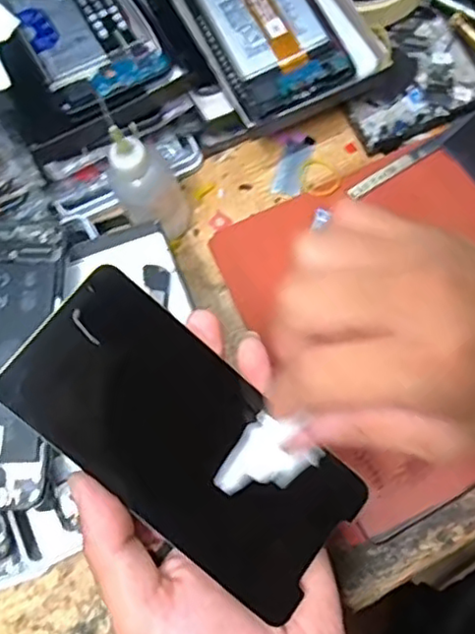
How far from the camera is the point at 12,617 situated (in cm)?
35.8

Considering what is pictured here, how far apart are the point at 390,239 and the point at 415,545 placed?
0.19 m

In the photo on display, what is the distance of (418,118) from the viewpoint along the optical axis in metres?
0.43

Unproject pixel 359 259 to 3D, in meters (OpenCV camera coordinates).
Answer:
(0.045, -0.021, 0.236)

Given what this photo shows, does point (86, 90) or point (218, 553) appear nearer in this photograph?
point (218, 553)

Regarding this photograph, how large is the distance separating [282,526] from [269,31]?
0.29 meters

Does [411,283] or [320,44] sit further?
[320,44]

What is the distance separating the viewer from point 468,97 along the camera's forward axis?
42.6cm

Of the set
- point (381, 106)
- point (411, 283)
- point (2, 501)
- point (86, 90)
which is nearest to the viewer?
point (411, 283)

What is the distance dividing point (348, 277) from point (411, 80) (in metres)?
0.26

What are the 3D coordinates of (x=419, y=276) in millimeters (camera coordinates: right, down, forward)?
(64, -14, 224)

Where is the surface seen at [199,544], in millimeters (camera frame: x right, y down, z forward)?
(-16, 93, 264)

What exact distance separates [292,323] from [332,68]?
21.2cm

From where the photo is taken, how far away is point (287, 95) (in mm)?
383

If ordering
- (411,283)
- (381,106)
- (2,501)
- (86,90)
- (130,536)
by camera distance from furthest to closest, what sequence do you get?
(381,106)
(86,90)
(2,501)
(130,536)
(411,283)

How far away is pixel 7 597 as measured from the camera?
36.1cm

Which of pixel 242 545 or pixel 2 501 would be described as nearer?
pixel 242 545

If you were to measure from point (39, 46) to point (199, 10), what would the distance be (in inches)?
3.96

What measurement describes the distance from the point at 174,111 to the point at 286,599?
0.28m

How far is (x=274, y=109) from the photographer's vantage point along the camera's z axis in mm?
385

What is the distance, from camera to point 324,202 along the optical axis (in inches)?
16.13

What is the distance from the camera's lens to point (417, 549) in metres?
0.35

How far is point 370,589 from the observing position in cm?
34.8
